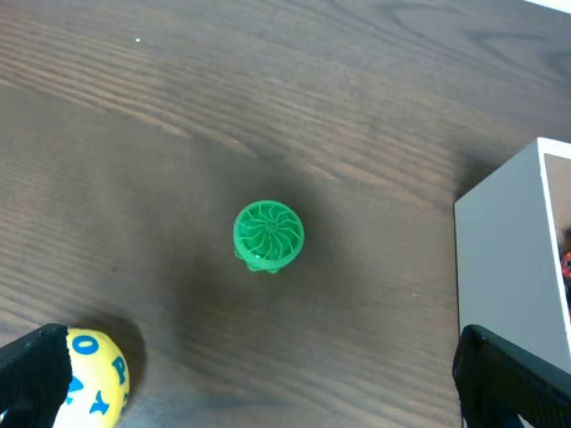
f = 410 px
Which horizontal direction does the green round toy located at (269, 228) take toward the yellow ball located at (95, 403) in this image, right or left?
left
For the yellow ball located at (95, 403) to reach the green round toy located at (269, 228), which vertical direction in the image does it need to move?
up
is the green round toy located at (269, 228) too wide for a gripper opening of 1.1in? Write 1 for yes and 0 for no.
1
